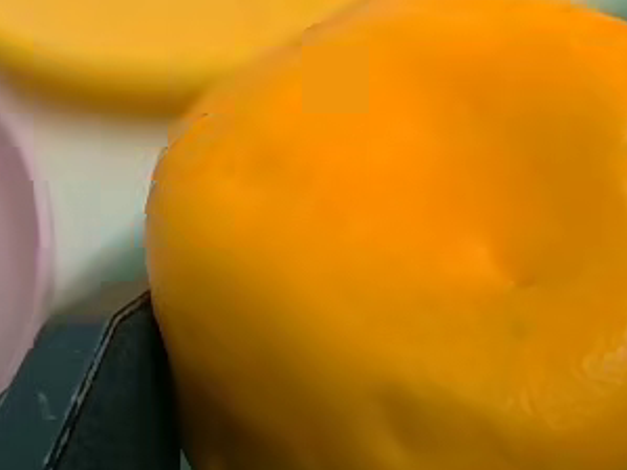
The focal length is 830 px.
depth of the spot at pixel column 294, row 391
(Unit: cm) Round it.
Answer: 7cm
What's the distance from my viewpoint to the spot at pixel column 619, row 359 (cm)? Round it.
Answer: 7cm
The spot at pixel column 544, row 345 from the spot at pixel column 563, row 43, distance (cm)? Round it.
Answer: 3cm
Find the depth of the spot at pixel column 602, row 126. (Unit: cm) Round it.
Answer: 8cm
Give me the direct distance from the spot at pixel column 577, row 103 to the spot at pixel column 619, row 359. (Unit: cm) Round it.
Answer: 3cm
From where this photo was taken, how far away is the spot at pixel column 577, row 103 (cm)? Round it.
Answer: 8cm
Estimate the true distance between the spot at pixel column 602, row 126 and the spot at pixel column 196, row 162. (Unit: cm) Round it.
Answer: 4cm
